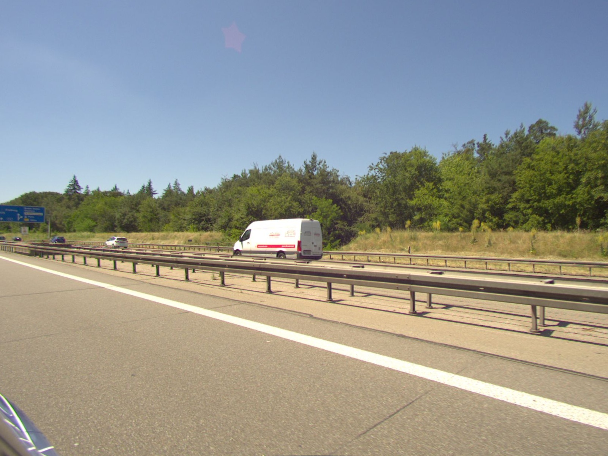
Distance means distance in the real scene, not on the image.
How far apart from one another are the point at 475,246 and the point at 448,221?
12.9 m

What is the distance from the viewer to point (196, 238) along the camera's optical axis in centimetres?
5965

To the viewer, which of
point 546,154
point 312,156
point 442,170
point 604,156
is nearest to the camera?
point 604,156

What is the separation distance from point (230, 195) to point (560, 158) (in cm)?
5677

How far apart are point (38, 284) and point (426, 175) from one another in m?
43.7

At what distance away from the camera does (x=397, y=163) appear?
49.1 m

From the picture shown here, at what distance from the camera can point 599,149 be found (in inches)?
1400

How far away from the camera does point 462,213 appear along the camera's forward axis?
41.2 metres

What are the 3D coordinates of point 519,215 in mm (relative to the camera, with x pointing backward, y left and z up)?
(-39171, -22719, 1297)

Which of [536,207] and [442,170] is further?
[442,170]

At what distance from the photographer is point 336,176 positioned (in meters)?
68.4

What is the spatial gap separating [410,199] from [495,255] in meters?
24.1

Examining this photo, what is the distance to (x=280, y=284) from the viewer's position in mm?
11670

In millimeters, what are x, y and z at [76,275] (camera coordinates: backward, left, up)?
(-15657, 9202, -1861)

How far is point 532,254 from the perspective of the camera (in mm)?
24207

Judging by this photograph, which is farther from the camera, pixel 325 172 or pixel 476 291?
pixel 325 172

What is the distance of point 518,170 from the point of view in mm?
38877

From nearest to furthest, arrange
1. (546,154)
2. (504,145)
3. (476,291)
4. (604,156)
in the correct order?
(476,291), (604,156), (546,154), (504,145)

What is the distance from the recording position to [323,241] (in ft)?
64.4

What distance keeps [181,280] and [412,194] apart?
133ft

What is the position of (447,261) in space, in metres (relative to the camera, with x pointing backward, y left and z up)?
(-25.07, -9.66, -2.17)

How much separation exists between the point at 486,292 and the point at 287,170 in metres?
72.0

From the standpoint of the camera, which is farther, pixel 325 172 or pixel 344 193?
pixel 344 193
